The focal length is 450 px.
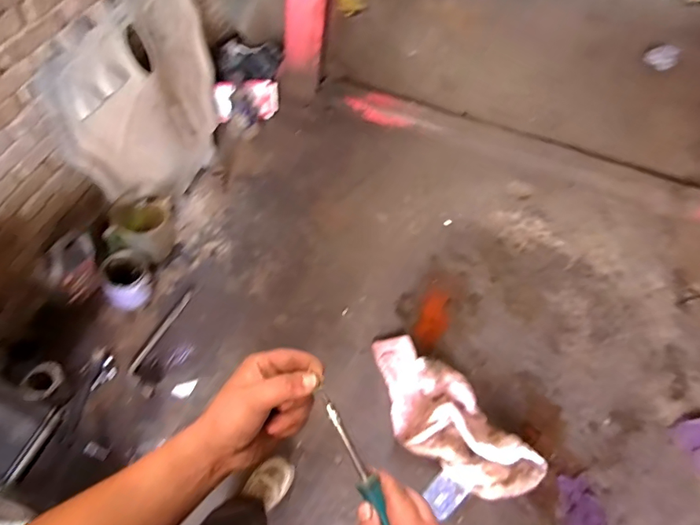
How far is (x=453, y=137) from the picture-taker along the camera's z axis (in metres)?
2.382

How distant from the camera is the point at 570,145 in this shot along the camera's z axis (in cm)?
247.4

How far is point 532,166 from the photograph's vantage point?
2354 millimetres

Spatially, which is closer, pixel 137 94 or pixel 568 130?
pixel 137 94

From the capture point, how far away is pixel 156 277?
1.739 metres

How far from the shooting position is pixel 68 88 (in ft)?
4.622

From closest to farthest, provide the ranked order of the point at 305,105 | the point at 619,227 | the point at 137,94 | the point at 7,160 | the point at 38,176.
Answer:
1. the point at 7,160
2. the point at 38,176
3. the point at 137,94
4. the point at 619,227
5. the point at 305,105

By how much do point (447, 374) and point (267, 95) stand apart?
159.6 centimetres

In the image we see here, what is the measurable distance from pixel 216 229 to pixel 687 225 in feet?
7.511

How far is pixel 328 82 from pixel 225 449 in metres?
2.416

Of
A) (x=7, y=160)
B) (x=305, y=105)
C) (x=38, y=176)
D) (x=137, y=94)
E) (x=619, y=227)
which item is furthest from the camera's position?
(x=305, y=105)

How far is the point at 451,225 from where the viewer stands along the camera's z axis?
2.111 metres

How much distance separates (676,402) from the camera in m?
1.784

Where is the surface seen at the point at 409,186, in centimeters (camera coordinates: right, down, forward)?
(29.1, -37.2, 222.4)

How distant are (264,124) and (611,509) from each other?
7.012 feet

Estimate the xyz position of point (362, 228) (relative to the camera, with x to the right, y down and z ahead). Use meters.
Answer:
(0.055, -0.155, 2.054)

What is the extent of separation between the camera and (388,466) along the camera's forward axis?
5.059 ft

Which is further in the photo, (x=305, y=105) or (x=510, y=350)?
(x=305, y=105)

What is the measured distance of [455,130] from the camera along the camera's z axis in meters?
2.411

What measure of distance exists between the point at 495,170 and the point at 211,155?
4.574ft

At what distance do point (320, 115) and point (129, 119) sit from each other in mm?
1043

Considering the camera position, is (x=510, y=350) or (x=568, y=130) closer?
(x=510, y=350)

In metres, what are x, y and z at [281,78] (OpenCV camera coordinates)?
(-0.349, -0.941, 2.328)
